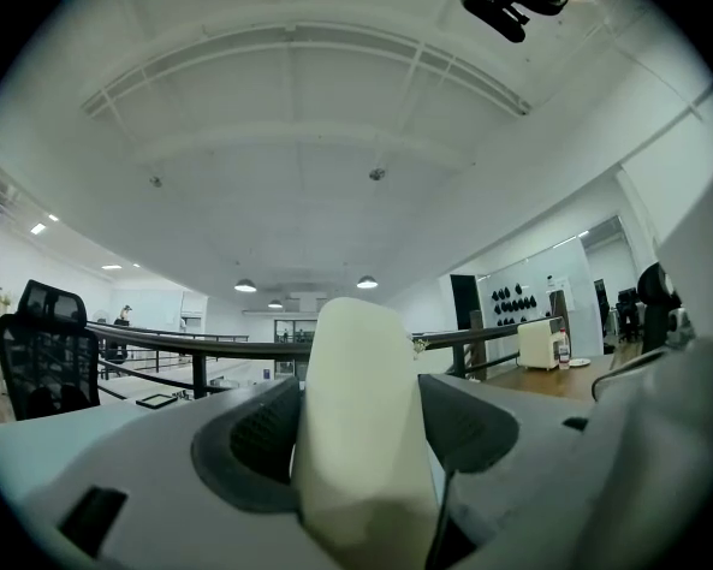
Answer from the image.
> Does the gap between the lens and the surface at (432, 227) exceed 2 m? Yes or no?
Yes.
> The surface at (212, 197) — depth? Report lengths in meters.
It's 2.488 m away.
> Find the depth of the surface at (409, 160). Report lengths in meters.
Somewhere near 2.441 m.
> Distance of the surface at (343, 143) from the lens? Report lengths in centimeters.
Looks like 211.6 cm.
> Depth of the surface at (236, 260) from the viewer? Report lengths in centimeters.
Approximately 413.0 cm.
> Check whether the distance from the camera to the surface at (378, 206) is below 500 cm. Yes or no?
Yes.
